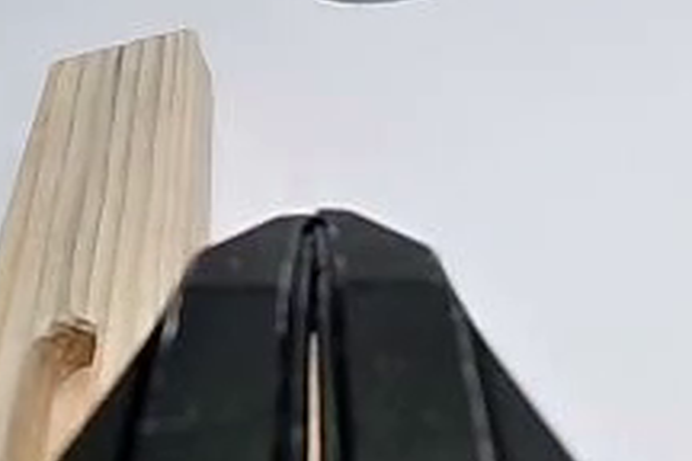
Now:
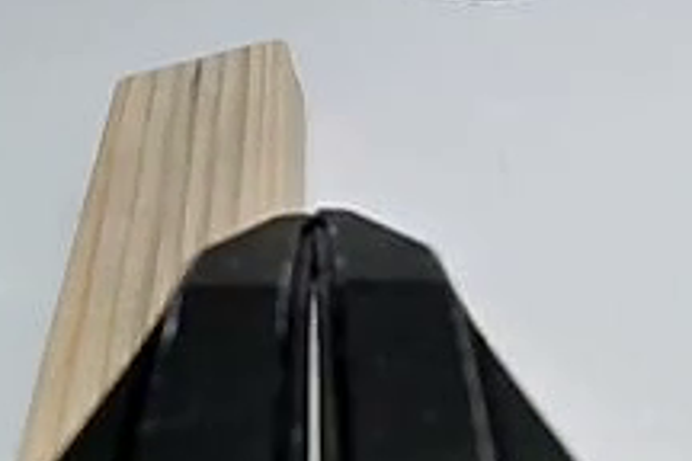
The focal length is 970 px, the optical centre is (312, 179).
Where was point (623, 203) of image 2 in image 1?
[460, 151]
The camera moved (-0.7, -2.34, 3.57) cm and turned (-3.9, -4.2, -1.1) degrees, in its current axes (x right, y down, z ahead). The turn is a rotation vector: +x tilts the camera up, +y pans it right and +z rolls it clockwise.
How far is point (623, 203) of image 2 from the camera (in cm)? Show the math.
Match in image 1: (460, 151)
Lens distortion: small
Without the rotation = (460, 151) rotated by (3.9, 4.2, 1.1) degrees = (536, 87)
Disparity in y = 87 − 203 = -116 px
Pixels from centre = 87 − 179 = -92 px
Depth = (focal length × move down − pixels from centre × move ahead) ÷ disparity = (970 × (-2.34) − (-92) × 3.57) ÷ (-116) = (-2269.8 − (-328.44)) ÷ (-116) = -1941.36 ÷ (-116) = 16.7 cm
